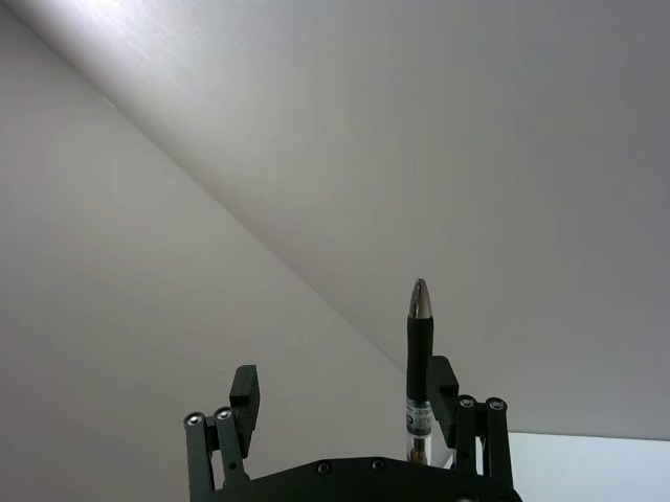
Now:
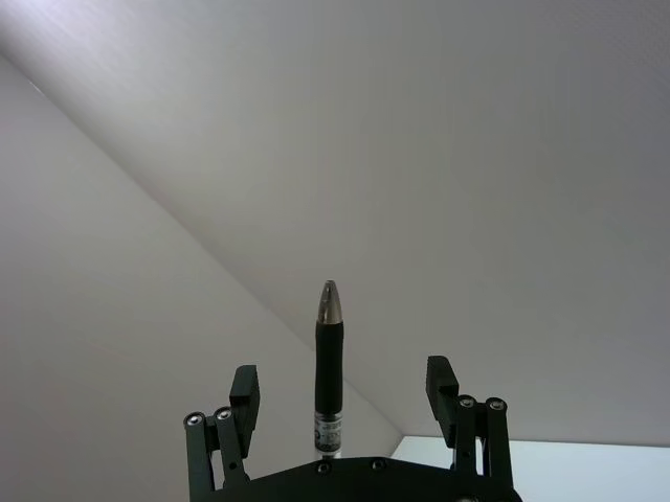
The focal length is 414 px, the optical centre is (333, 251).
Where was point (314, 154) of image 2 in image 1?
[379, 155]
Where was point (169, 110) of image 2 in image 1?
[236, 119]
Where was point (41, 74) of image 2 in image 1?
[117, 93]
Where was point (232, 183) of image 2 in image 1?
[297, 185]
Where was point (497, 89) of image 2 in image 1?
[570, 85]
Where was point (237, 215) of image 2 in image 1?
[300, 216]
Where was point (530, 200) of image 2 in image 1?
[605, 192]
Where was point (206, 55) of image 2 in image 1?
[274, 68]
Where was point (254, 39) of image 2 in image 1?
[321, 50]
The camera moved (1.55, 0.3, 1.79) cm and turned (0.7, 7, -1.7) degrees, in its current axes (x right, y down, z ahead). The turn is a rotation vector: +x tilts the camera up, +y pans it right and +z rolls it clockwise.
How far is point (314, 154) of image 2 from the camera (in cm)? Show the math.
Match in image 1: (379, 155)
Lens distortion: small
Without the rotation = (379, 155) rotated by (-0.7, -7, 1.7) degrees = (331, 162)
Parallax in x = 331 - 314 = 17 px
Pixels from centre = 331 - 333 = -2 px
Depth = (focal length * move right - pixels from centre * move ahead) / parallax = (414 * 1.55 - (-2) * 1.79) / 17 = (641.7 - (-3.58)) / 17 = 645.28 / 17 = 38.0 cm
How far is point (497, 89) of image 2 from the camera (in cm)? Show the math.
Match in image 1: (570, 85)
Lens distortion: small
Without the rotation = (570, 85) rotated by (-0.7, -7, 1.7) degrees = (510, 106)
Parallax in y = 106 - 89 = 17 px
Pixels from centre = 106 - 251 = -145 px
Depth = (focal length * move down - pixels from centre * move ahead) / parallax = (414 * 0.3 - (-145) * 1.79) / 17 = (124.2 - (-259.55)) / 17 = 383.75 / 17 = 22.6 cm
